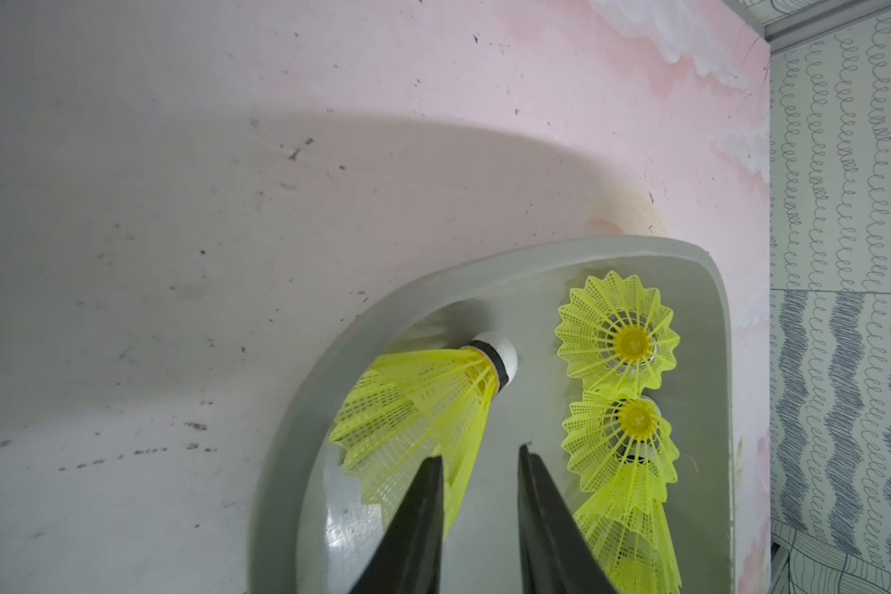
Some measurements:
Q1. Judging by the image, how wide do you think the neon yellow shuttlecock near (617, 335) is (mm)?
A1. Around 62 millimetres across.

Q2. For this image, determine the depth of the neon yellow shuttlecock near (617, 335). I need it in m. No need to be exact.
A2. Somewhere near 0.20 metres.

